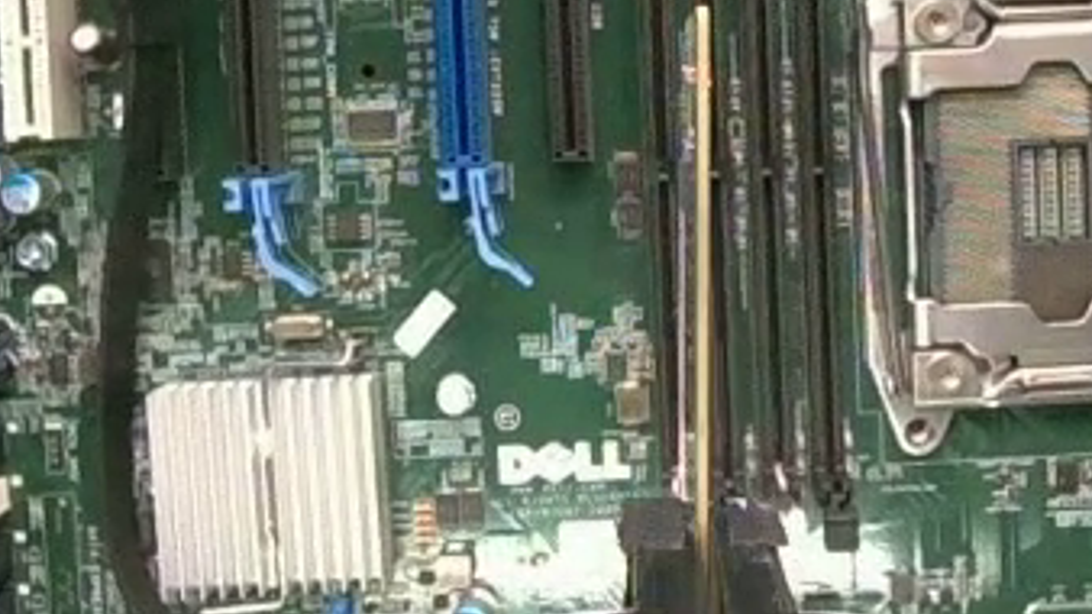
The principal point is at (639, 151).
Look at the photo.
In cm, what is the displacement from the camera's optical center to the CPU socket? Use the axes x forward, y right, z up.
(25.4, 8.2, 0.0)
With axes x forward, y right, z up, give the vector in cm that goes from the camera to the silver heatsink.
(25.0, -7.3, -6.2)
